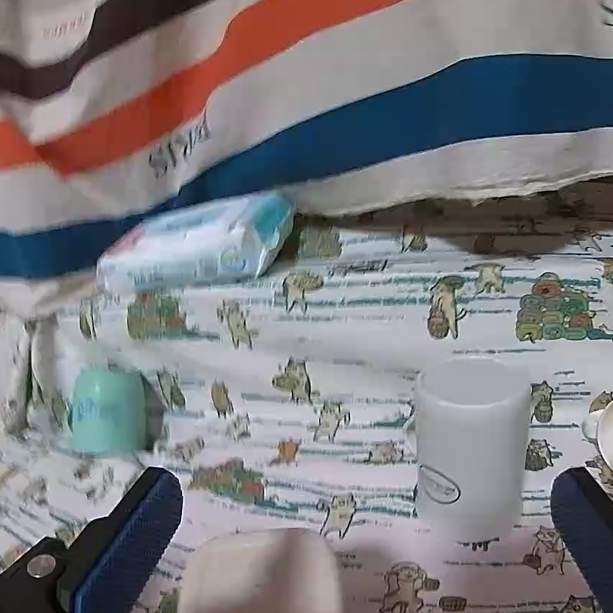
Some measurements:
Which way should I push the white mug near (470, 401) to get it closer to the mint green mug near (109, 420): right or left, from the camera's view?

left

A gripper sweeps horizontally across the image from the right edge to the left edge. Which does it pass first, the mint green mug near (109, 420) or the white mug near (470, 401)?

the white mug

